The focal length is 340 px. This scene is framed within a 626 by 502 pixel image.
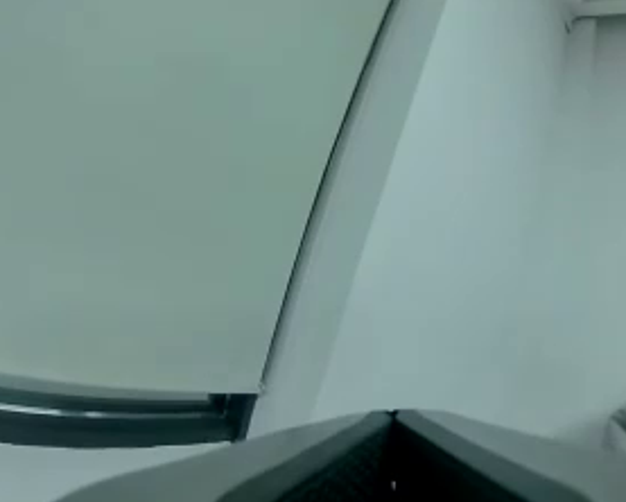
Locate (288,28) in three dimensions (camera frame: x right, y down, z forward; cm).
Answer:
(-7.9, -55.1, 76.1)

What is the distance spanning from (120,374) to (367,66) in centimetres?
102.4

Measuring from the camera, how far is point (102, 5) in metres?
0.540

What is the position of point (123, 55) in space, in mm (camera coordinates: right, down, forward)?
(-387, -373, 591)

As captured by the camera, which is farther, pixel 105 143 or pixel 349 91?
pixel 349 91

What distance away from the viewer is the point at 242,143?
77.3cm

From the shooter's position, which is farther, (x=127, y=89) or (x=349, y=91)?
(x=349, y=91)

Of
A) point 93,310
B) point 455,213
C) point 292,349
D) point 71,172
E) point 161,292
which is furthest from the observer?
point 455,213

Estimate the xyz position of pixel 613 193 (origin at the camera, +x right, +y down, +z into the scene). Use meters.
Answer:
(1.344, -0.252, 1.158)

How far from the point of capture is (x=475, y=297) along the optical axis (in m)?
1.158

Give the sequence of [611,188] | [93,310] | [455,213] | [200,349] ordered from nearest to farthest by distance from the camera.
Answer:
[93,310], [200,349], [455,213], [611,188]

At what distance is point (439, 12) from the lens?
0.778 metres

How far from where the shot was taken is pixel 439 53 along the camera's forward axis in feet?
2.600

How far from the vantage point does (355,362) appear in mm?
841

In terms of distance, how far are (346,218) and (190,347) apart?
0.491 m

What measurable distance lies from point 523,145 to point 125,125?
136.5cm

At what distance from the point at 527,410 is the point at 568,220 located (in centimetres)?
90.4

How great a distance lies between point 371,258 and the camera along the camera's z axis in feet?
2.620

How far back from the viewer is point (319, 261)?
89.3 cm

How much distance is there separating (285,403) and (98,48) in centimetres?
90.4

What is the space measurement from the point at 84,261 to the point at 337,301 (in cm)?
54.7

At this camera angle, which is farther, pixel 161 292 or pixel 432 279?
pixel 432 279

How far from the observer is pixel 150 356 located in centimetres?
74.9
